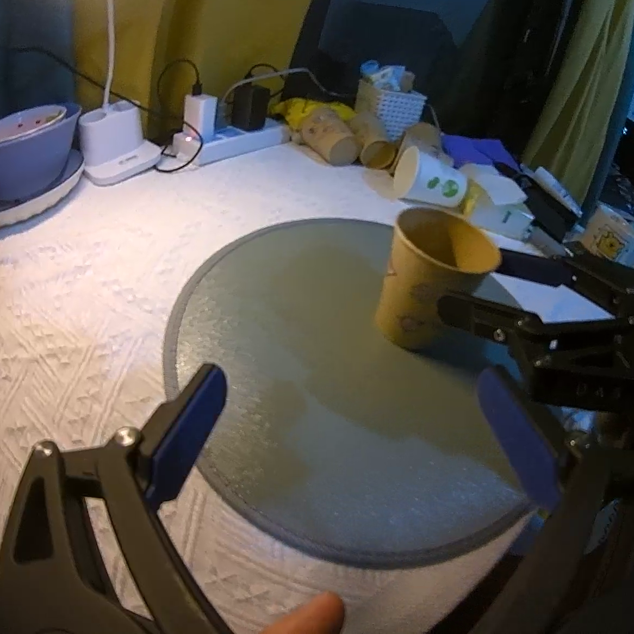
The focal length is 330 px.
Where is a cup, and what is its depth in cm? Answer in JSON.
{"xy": [429, 281], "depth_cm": 18.8}
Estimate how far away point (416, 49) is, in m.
0.723
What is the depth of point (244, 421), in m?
0.167
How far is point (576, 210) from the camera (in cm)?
50.3
